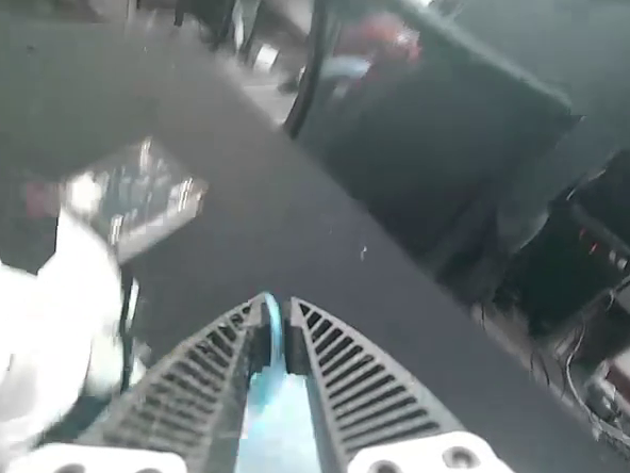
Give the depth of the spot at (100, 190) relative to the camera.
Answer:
0.417 metres
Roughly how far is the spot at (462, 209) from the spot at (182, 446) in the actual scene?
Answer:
0.688 metres
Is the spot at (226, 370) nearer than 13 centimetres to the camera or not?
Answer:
yes
